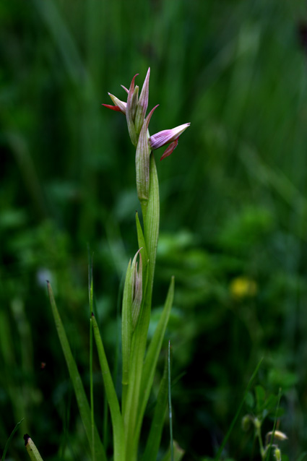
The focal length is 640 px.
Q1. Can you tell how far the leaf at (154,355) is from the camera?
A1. 29.0cm.

